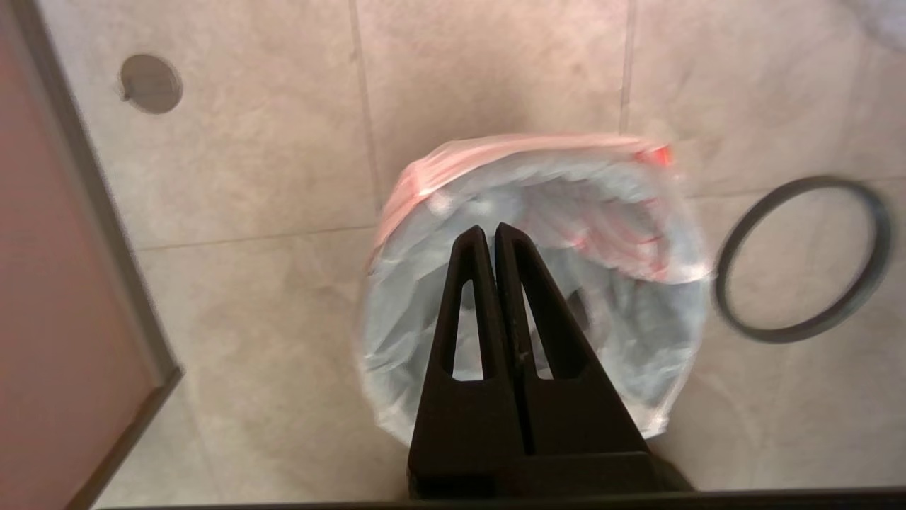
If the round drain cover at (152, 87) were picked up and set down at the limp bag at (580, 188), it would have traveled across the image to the right.
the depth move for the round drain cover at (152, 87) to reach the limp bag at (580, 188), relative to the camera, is closer
